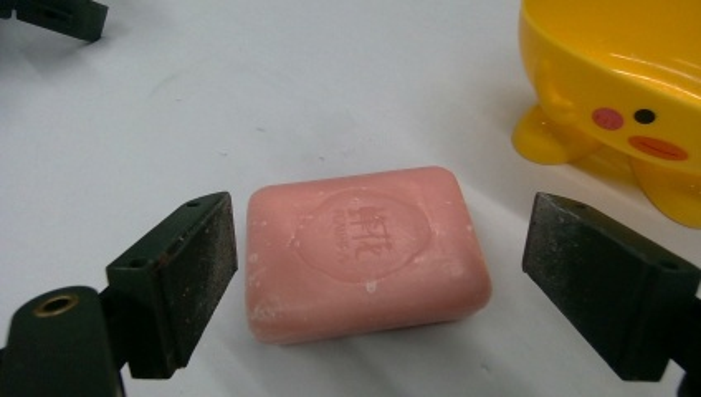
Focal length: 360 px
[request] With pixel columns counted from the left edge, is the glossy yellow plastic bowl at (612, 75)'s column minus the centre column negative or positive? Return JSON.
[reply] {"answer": "positive"}
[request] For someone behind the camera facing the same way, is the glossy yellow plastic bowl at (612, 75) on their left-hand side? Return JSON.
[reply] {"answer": "no"}
